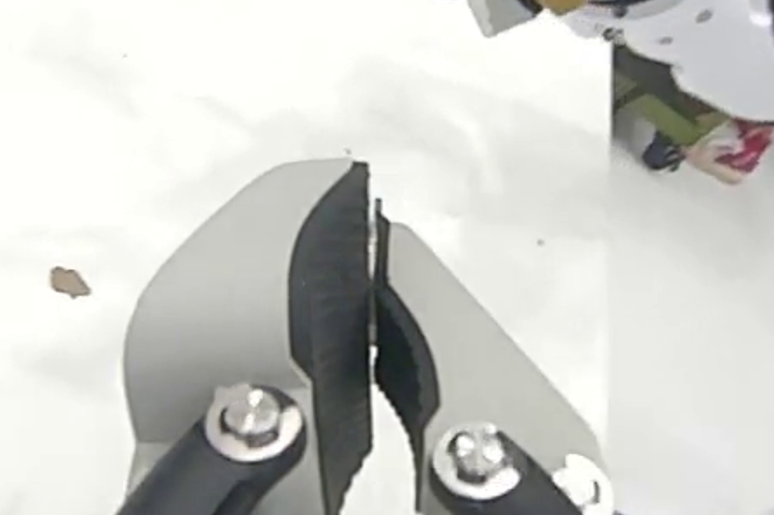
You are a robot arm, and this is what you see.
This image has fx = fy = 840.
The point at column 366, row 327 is 15.6 centimeters above the tabletop.
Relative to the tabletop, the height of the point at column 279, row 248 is 16.5 centimeters.
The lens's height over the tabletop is 23.9 centimeters.
